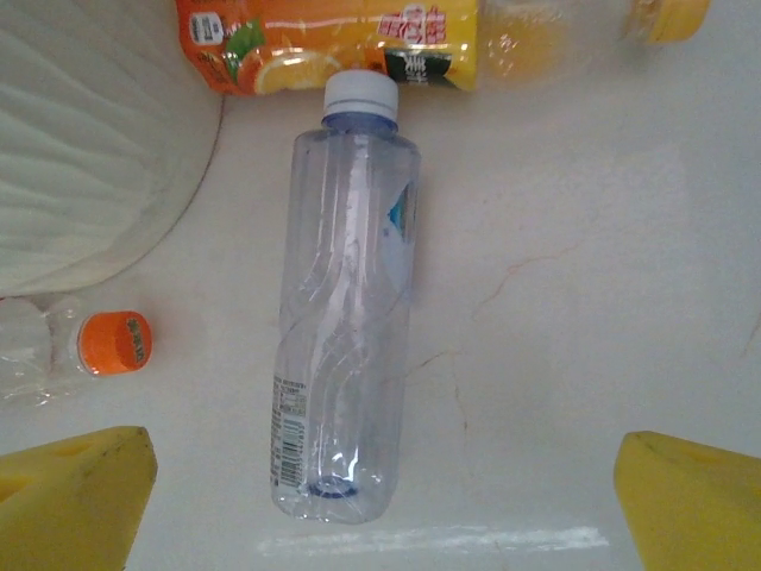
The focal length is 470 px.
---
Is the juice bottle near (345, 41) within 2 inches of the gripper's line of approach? No
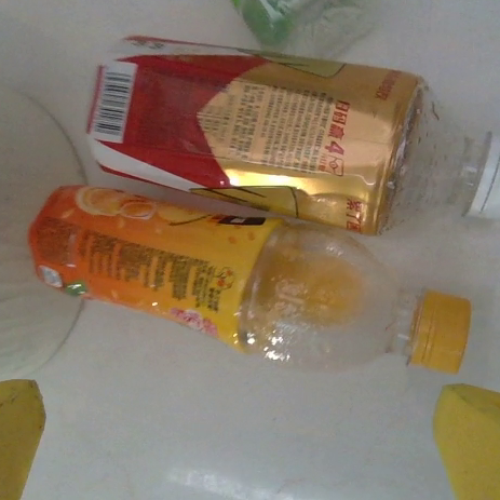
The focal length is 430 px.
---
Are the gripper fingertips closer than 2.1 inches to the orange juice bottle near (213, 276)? No
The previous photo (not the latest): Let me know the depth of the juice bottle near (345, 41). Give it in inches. About 7 inches
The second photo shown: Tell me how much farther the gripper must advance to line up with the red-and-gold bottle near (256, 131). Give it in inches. About 4 inches
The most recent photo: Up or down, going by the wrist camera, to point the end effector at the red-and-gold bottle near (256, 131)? Up
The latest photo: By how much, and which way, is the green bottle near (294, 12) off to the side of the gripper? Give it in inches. Right 1 inch
